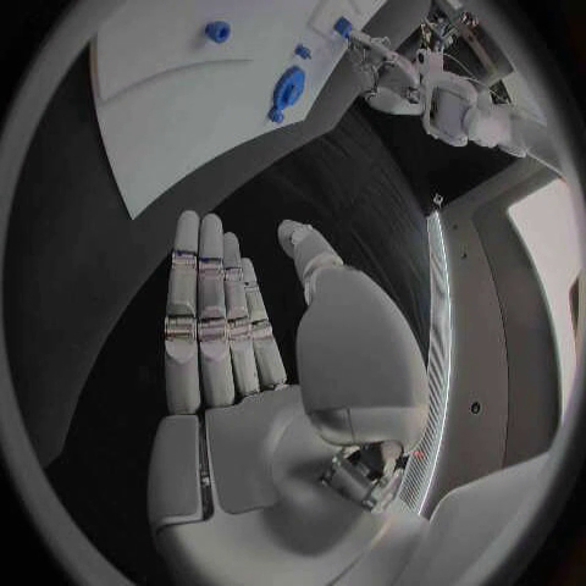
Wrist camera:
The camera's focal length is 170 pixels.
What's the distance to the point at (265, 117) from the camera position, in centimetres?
21.1 cm.
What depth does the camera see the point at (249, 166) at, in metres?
0.334 m.
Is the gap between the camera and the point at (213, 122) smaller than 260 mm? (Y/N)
Y.
